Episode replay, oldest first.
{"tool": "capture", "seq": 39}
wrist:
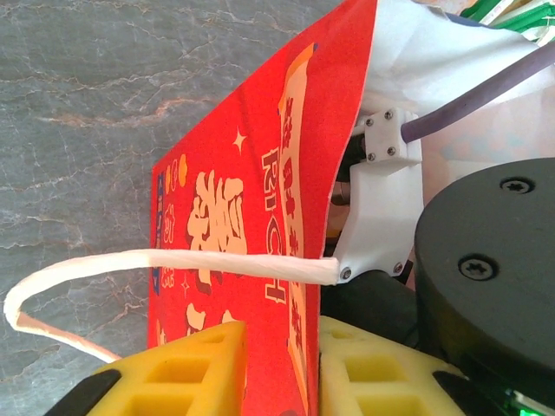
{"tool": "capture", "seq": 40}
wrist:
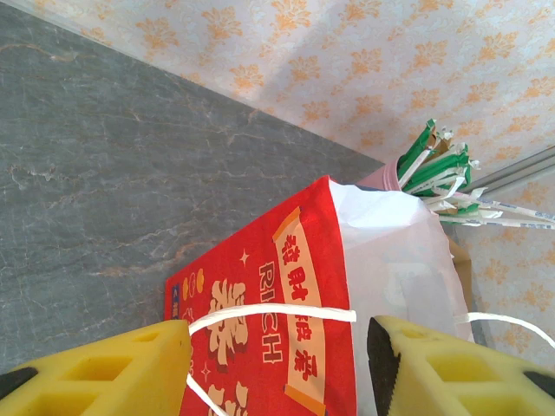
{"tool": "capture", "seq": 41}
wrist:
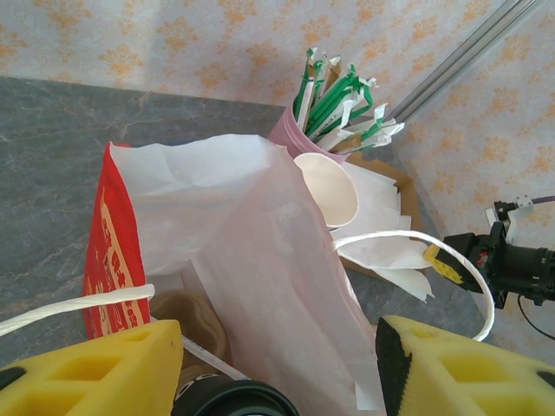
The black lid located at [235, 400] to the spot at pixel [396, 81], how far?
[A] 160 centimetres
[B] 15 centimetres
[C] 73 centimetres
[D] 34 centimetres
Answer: [C]
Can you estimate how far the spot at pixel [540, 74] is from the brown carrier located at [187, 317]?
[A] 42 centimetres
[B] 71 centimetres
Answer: [B]
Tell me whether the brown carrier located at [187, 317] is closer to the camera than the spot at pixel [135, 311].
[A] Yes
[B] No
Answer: [B]
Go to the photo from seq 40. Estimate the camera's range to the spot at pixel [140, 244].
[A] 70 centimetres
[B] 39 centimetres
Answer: [B]
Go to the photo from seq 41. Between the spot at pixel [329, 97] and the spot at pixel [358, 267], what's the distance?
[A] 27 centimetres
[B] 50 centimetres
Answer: [A]
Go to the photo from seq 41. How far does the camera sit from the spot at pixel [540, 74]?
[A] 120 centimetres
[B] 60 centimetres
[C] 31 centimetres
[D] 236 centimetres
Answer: [B]
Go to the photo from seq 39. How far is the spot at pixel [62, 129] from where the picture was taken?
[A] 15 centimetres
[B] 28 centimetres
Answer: [B]
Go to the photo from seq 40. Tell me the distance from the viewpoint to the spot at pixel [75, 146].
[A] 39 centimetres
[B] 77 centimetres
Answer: [A]
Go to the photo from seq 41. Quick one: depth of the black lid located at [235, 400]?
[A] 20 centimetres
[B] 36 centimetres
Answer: [A]
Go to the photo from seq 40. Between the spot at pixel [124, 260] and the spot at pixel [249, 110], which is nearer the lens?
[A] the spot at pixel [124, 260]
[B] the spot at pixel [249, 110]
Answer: [A]
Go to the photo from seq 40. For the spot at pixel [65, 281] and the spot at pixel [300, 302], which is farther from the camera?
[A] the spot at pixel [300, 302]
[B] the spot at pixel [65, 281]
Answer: [B]
